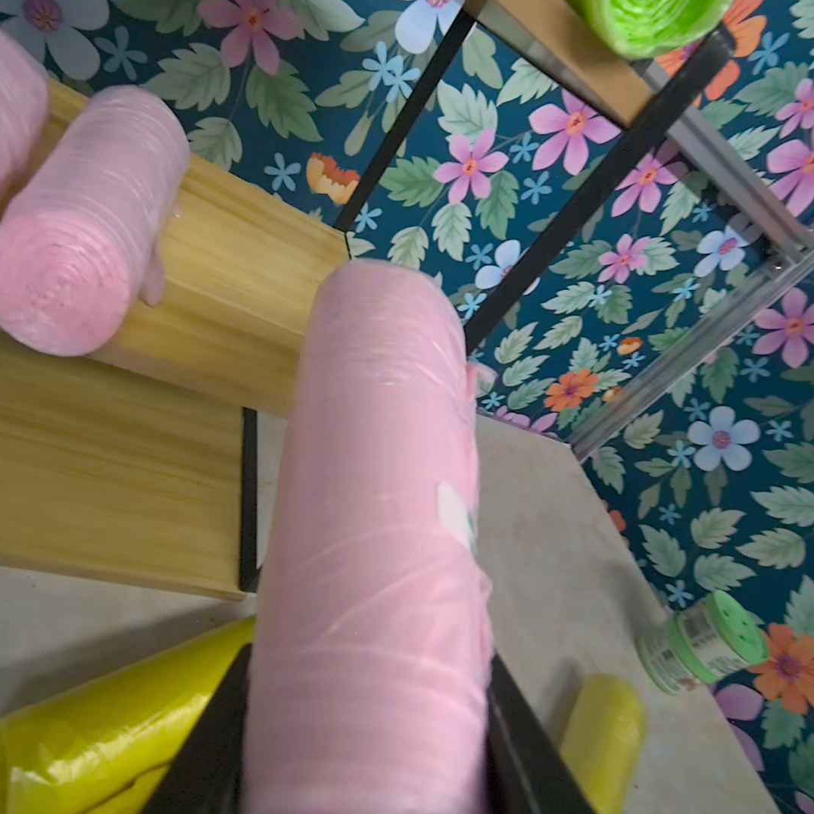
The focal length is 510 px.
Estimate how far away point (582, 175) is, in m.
0.558
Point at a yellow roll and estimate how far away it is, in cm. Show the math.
Pixel: (601, 746)
Endpoints: (563, 737), (636, 759)
Size in the image = √((636 − 563)² + (759 − 737)²) = 76 px
True size ≈ 5.8 cm
Depth = focal length × true size ÷ size in the image = 510 × 5.8 ÷ 76 = 38.9 cm
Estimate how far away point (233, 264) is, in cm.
28.6
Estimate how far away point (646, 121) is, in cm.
17.0
